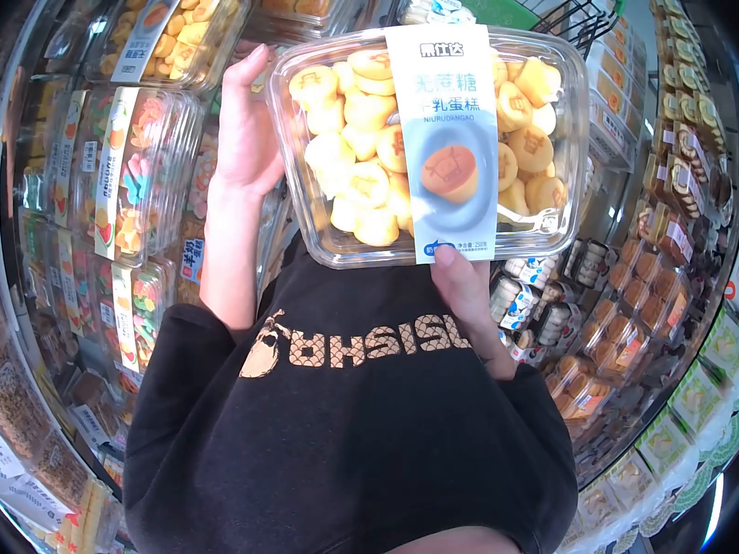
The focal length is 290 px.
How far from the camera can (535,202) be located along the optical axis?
0.177 m

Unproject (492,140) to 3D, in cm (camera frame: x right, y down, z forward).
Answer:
(7.7, -8.5, 15.0)

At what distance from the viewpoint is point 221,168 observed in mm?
172

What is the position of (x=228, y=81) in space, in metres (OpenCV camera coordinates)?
(-0.080, -0.113, 0.120)

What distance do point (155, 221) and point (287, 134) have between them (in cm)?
24.7

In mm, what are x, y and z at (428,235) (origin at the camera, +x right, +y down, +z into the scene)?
(42, -29, 197)

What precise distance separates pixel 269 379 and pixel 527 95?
26.8 centimetres

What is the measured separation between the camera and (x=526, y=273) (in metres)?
0.762

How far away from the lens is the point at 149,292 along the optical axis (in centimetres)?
31.7

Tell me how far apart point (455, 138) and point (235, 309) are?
0.256 metres

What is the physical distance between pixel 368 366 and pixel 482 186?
0.509ft

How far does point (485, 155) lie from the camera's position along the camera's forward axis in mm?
157

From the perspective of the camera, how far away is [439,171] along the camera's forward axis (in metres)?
0.169

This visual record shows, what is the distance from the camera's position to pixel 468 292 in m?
0.210

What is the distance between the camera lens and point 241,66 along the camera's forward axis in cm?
11.6

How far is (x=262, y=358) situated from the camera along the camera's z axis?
7.75 inches

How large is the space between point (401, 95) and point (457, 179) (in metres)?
0.064

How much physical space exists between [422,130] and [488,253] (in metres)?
0.101
